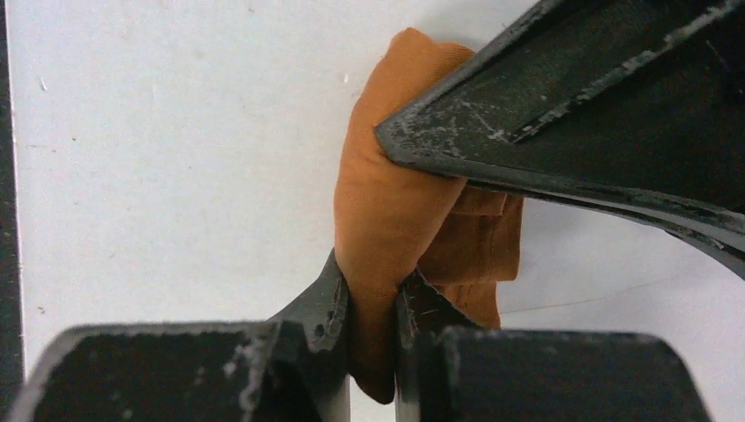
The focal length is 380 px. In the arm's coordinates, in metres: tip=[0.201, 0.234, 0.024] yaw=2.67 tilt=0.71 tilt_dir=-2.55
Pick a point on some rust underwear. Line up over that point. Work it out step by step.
Rust underwear: at (386, 202)
Where the gripper would land: (363, 245)
Error right in the image ≈ -0.010 m (measured in the arm's xy plane; from this camera angle, the point appears right of the landing spot)
Error up in the image ≈ 0.031 m
Image right, in the arm's axes = (cos(yaw), sin(yaw)) = (cos(2.67), sin(2.67)) = (-0.891, 0.454)
Image up, in the arm's axes = (-sin(yaw), cos(yaw)) = (-0.454, -0.891)
Move = error right × image right + error up × image up = -0.010 × (-0.891, 0.454) + 0.031 × (-0.454, -0.891) = (-0.005, -0.032) m
Goal = tip + move = (0.201, 0.234) + (-0.005, -0.032) = (0.196, 0.202) m
Length of the move = √((-0.005)² + (-0.032)²) = 0.032 m
Lined up already (within 0.02 m)? 0.032 ≥ 0.02, so no
